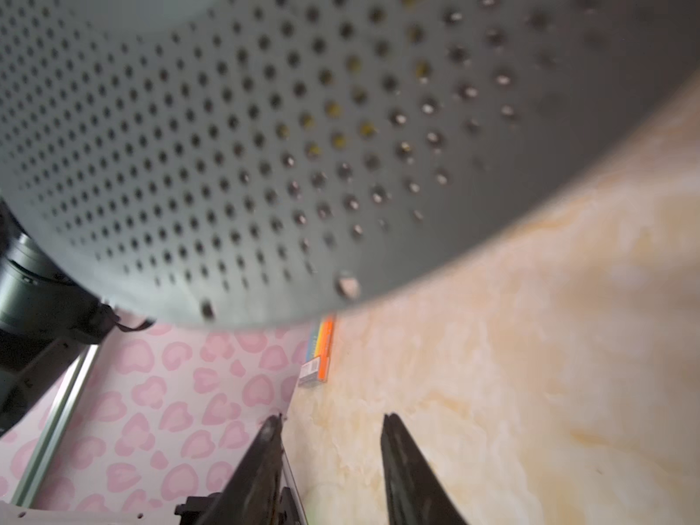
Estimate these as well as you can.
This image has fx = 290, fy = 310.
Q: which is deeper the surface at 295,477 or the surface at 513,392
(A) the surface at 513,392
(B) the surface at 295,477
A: B
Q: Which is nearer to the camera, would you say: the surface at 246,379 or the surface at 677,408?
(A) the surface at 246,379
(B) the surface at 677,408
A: B
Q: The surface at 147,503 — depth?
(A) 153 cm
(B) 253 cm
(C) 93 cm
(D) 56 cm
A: D
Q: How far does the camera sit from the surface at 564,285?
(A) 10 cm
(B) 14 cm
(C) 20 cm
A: C
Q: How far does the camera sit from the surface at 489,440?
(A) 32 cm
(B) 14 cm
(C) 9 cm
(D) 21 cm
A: D
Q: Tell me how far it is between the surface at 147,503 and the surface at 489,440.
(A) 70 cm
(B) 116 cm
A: A
